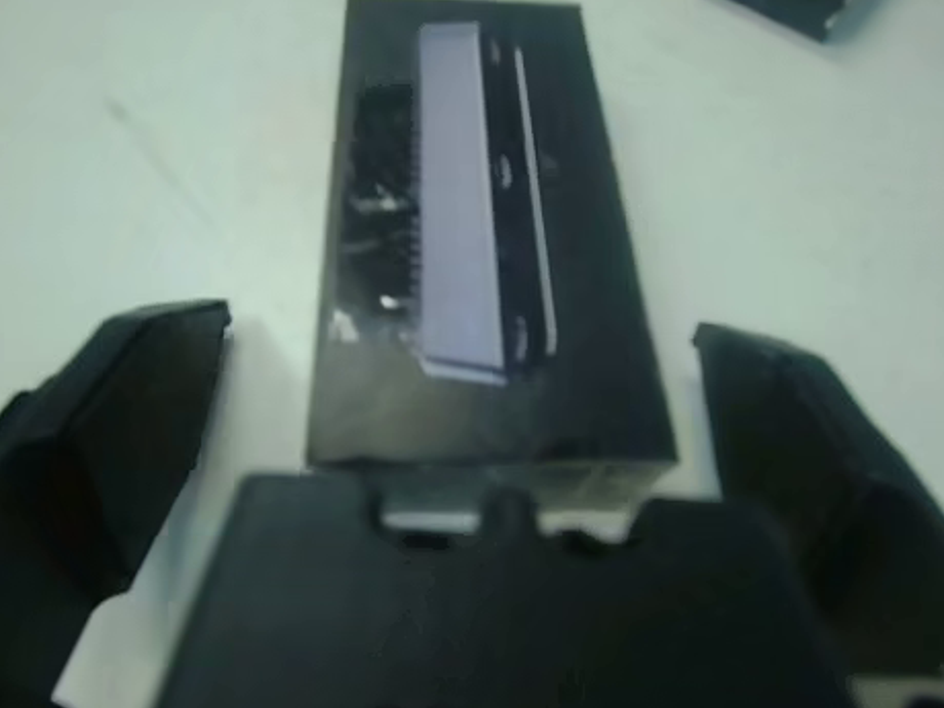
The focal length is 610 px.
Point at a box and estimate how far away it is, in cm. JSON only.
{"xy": [485, 360], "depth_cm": 9.3}
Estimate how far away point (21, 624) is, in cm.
6.6
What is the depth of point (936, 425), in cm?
12.4
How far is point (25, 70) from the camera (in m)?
0.15
